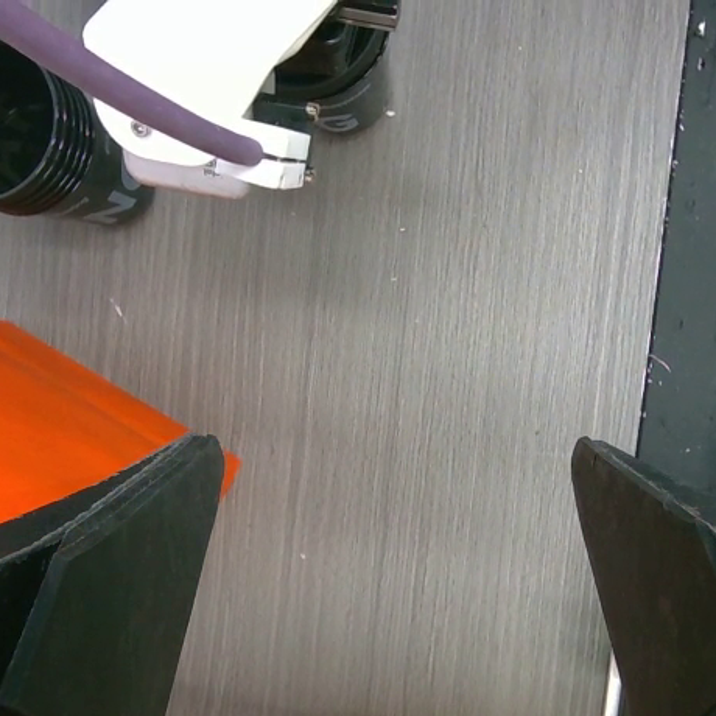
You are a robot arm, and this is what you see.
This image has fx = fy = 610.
With the orange bag at pixel (19, 428) as the fixed target, is the black cup at pixel (8, 139) moved down or up in the image? Down.
Are the robot's fingers to the right of the orange bag at pixel (19, 428)? Yes or no? Yes.
Horizontally speaking, would a leftward step take the gripper away from the black cup at pixel (8, 139)? Yes or no? No.
